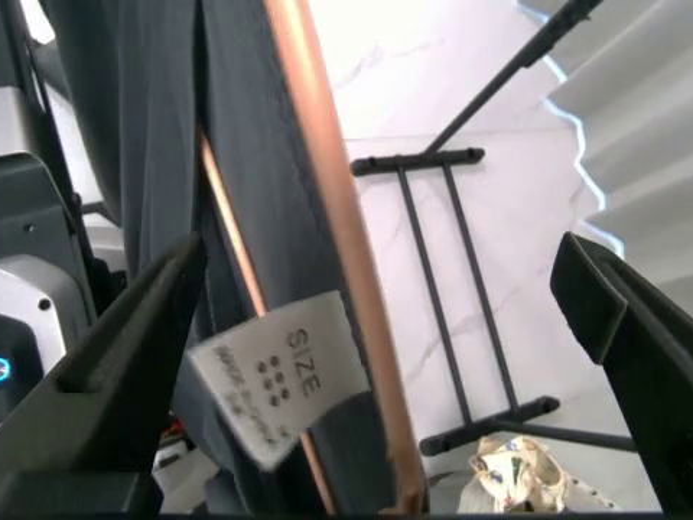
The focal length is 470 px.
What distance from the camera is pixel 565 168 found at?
1451 mm

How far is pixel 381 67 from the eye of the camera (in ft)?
4.39

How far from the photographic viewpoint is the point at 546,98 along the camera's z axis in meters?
1.49

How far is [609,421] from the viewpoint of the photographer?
128.3cm

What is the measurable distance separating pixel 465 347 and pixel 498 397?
15.5 cm

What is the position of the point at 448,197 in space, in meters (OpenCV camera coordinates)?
(0.283, -0.175, 1.301)

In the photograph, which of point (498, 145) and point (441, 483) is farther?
point (498, 145)

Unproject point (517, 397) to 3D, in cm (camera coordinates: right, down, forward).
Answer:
(44.8, 36.1, 121.7)

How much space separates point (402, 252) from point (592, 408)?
68.7 cm

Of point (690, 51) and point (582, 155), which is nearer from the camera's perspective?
point (690, 51)

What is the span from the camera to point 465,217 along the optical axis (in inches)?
51.22

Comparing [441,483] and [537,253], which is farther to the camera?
[537,253]

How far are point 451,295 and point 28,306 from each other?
1046 mm

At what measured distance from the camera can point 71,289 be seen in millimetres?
323

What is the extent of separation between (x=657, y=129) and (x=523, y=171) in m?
0.35

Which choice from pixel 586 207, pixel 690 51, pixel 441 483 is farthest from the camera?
pixel 586 207

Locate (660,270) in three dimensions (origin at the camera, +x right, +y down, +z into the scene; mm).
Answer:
(872, 30, 1285)

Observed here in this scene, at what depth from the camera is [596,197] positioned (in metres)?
1.45

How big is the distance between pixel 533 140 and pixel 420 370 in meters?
0.81

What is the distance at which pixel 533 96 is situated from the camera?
1.48m

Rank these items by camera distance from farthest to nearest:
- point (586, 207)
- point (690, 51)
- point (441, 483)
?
point (586, 207), point (690, 51), point (441, 483)

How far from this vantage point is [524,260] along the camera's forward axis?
52.16 inches

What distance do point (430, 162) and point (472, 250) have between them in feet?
0.87
